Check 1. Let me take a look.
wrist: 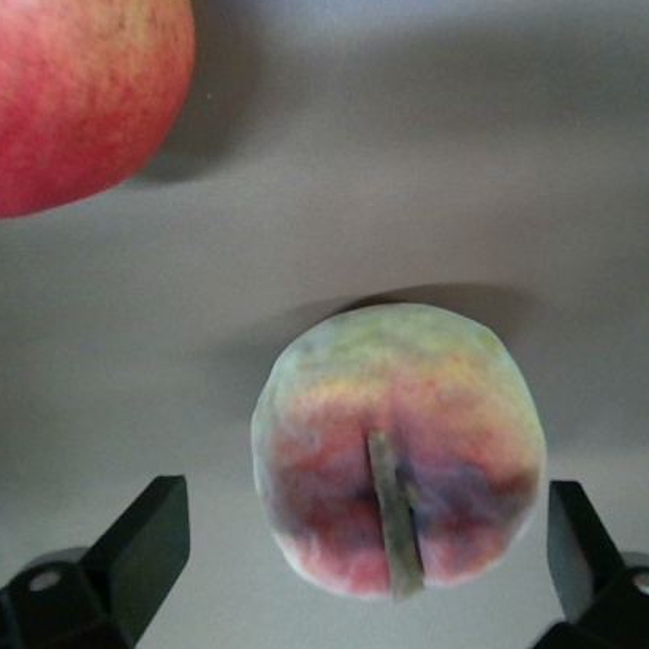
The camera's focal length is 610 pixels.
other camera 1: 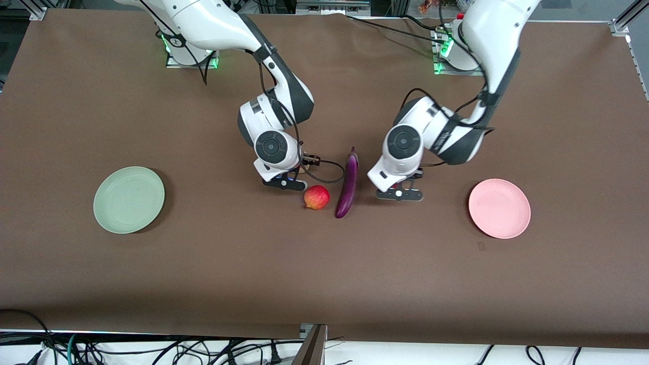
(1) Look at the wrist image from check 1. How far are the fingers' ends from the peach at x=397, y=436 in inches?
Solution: 1.4
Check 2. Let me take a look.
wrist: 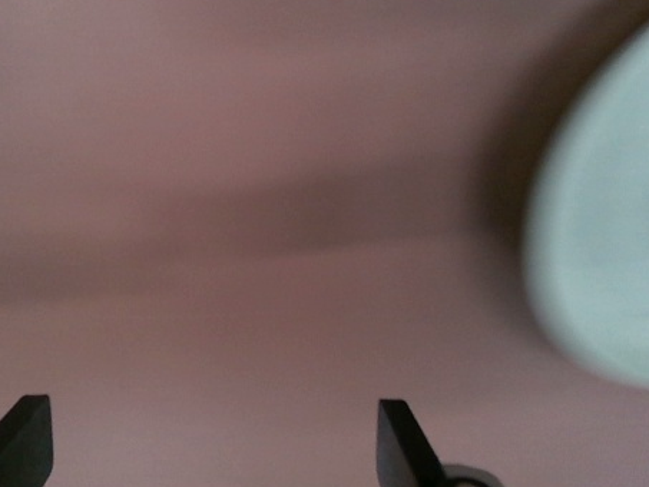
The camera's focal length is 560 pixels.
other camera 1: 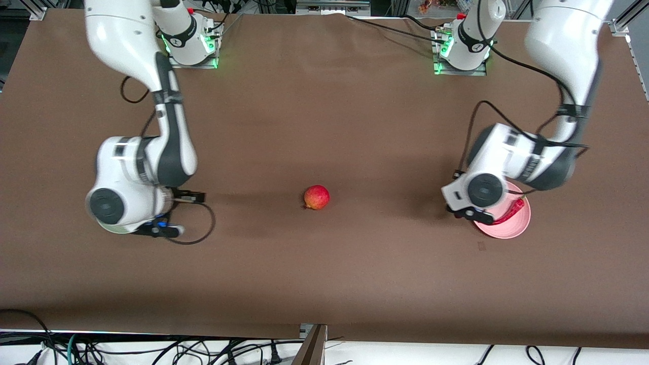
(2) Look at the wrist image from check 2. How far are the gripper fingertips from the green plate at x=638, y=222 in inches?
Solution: 9.0
